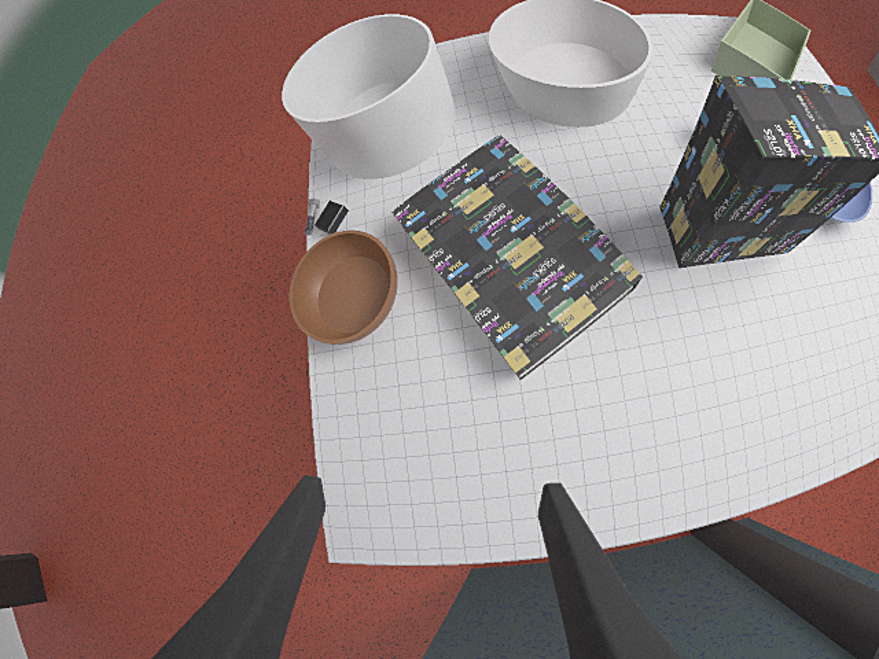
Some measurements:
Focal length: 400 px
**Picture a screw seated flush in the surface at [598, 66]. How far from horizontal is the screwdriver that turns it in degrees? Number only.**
90

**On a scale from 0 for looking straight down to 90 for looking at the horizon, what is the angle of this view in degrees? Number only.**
19

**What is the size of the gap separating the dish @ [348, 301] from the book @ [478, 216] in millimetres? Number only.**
23

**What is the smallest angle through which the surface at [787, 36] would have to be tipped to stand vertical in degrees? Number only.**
1

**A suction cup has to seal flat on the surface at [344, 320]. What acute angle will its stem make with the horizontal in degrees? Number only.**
90

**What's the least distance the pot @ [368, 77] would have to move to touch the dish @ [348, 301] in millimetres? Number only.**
74

